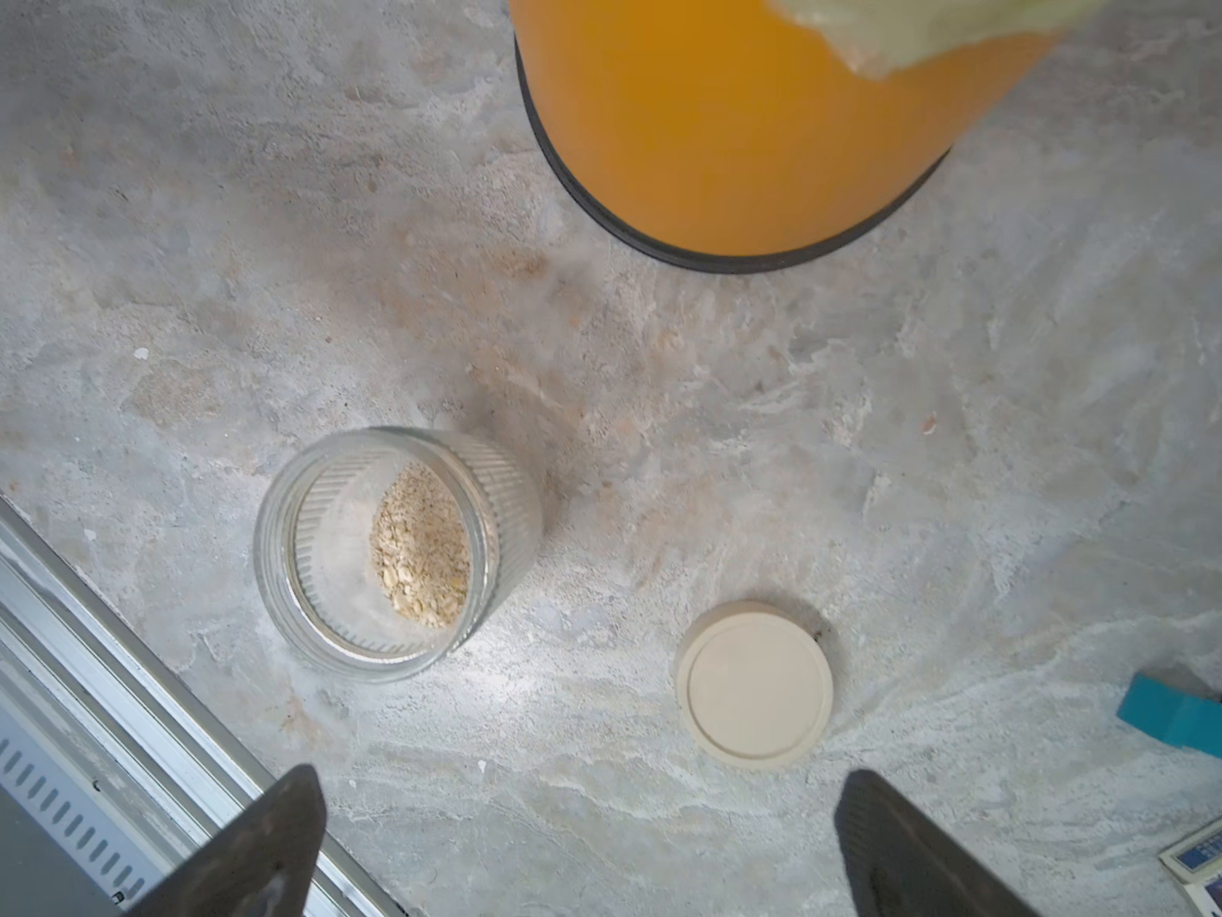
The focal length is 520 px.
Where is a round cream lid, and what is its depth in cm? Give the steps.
Position in the image: (750, 667)
Opposite edges: (754, 602), (754, 768)
Size in pixels = 768 − 602 = 166 px
Real size ≈ 8.4 cm
Depth = focal length × real size ÷ size in pixels = 520 × 8.4 ÷ 166 = 26.3 cm
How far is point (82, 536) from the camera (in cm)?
33.0
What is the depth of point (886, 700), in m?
0.29
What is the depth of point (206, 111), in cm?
30.5
